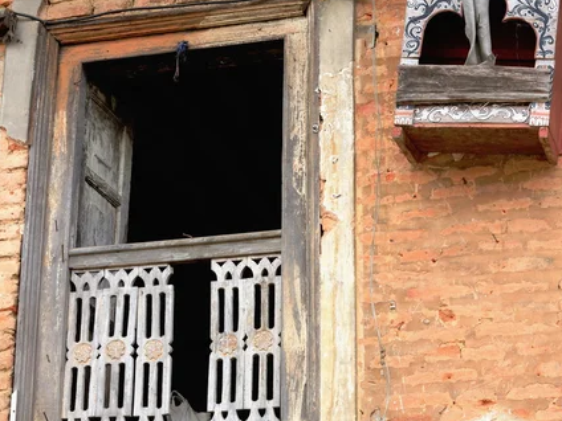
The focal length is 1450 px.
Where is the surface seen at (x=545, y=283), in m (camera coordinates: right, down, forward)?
(1.23, 0.34, 6.68)

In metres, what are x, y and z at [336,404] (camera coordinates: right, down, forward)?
(0.26, 0.91, 6.75)

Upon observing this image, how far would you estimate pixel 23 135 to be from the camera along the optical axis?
25.3ft

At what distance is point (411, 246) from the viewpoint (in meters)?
6.93

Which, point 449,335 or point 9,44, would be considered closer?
point 449,335

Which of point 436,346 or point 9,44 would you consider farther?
point 9,44

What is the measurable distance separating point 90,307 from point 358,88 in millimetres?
1772

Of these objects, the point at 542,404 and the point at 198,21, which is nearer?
the point at 542,404

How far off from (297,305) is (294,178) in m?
0.67

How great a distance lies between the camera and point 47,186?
7654 mm

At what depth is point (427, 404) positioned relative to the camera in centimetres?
663

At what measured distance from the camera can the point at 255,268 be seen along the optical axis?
7.20 metres

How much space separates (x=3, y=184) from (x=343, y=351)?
2085 mm

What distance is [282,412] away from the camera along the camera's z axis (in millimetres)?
6893

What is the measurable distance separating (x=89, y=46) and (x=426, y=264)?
91.8 inches

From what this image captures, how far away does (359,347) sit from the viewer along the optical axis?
268 inches

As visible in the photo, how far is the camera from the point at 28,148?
7.68 m

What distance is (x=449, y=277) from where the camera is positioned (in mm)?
6819

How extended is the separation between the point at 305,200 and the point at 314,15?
1.01 meters

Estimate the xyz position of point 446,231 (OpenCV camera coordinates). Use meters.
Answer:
(0.79, 0.10, 6.92)

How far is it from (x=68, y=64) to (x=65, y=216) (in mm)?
899
